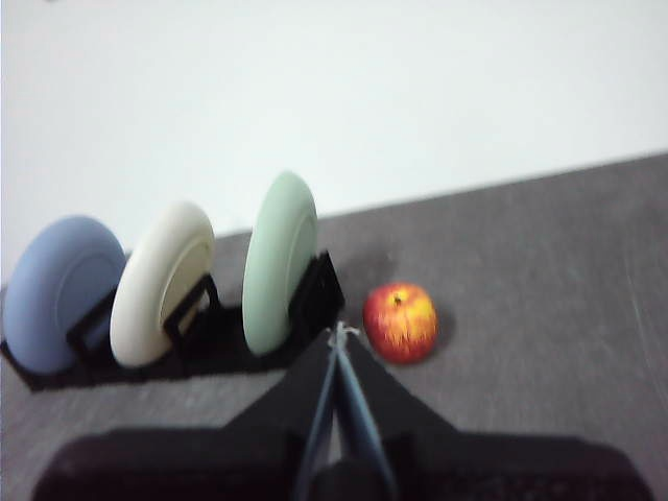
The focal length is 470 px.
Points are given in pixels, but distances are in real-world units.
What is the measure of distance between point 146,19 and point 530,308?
0.690 m

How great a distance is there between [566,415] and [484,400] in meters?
0.062

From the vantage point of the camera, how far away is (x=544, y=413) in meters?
0.368

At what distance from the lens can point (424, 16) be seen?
0.662 m

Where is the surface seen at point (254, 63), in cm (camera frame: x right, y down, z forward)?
(-13.7, -28.9, 73.3)

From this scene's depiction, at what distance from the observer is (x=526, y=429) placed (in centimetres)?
36.0

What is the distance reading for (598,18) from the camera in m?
0.626

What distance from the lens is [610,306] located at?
0.448m

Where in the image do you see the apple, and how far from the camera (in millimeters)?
(400, 323), 425 millimeters

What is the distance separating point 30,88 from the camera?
0.811 m

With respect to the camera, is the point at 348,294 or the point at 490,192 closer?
the point at 348,294

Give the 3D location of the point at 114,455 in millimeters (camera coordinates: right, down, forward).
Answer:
(-26, 23, 53)

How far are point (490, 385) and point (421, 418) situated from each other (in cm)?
35.2

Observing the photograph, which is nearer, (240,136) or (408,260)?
(408,260)

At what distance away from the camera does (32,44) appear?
77.4cm

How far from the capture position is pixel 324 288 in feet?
1.720

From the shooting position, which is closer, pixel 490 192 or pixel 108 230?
pixel 108 230

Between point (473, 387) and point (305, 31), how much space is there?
55.5 cm
